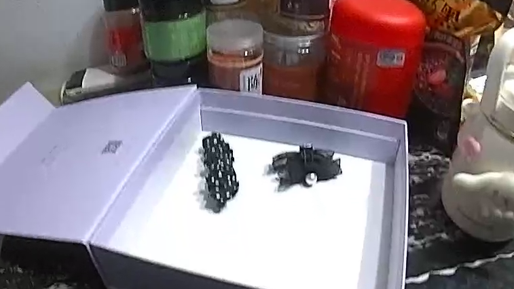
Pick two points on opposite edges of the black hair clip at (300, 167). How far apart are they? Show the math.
Actual size ≈ 6.3 cm
Edge pixels: (274, 175), (336, 157)
Size in pixels = √((336 − 274)² + (175 − 157)²) = 65 px
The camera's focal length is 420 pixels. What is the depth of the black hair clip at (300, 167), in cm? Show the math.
Distance from the camera = focal length × actual size ÷ size in pixels = 420 × 6.3 ÷ 65 = 40.7 cm
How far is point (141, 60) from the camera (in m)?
0.487
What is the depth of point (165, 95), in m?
0.435
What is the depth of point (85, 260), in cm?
35.0
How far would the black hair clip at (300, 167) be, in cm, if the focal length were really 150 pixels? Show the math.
Distance from the camera = focal length × actual size ÷ size in pixels = 150 × 6.3 ÷ 65 = 14.5 cm
